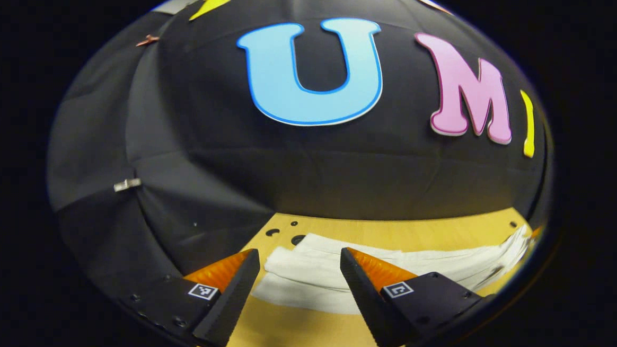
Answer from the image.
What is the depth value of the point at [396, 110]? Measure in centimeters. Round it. 30 cm
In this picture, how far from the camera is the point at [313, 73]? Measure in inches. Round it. 11 in
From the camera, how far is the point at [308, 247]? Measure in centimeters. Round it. 40 cm
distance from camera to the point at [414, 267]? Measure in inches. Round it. 11 in
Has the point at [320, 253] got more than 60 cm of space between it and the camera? no
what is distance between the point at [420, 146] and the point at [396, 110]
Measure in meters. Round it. 0.11 m
